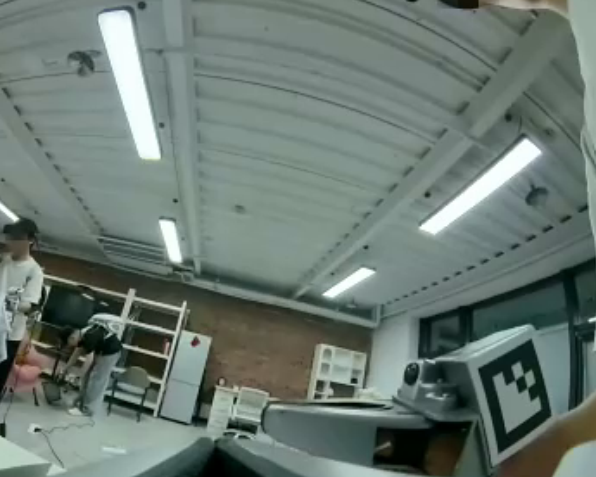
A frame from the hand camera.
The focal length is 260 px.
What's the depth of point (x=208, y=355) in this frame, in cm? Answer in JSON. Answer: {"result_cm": 395.5}
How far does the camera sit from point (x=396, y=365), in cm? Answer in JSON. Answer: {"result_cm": 448.0}
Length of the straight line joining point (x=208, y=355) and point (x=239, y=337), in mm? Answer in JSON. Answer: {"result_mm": 645}
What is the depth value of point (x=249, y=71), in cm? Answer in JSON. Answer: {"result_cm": 174.6}
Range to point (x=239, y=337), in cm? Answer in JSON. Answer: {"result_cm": 430.1}
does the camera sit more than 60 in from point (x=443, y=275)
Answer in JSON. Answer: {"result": true}
